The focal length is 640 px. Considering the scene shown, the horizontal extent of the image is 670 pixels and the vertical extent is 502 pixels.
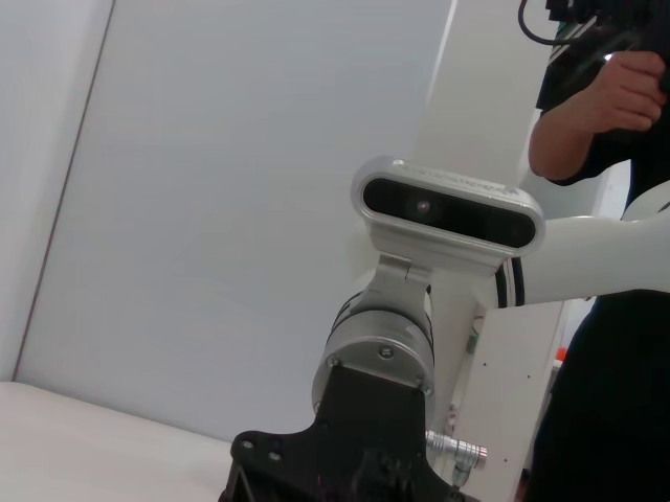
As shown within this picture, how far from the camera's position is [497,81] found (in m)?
1.80

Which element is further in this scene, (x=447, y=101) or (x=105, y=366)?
(x=447, y=101)

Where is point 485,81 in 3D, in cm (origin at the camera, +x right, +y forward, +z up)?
(43.9, 179.3, 48.5)

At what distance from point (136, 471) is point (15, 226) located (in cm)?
29.7

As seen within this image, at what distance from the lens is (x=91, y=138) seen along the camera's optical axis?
77.1 cm

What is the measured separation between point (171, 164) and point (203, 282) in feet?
0.48

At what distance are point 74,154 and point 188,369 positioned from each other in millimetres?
293

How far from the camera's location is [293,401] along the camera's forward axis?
75.6 cm

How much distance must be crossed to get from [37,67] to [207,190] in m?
0.22

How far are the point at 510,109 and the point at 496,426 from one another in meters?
0.89

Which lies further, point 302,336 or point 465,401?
point 465,401

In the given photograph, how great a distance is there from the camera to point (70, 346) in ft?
2.53

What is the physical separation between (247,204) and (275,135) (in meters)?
0.09

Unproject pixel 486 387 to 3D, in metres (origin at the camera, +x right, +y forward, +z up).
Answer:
(0.431, 1.747, -0.365)

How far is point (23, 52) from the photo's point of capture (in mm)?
635

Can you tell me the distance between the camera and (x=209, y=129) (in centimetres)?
76.3

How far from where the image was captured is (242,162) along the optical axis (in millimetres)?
761

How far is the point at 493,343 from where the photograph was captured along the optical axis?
1746 millimetres

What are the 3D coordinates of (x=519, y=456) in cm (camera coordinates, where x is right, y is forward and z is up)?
(51.8, 173.9, -54.9)

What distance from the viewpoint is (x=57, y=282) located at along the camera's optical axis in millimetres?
773
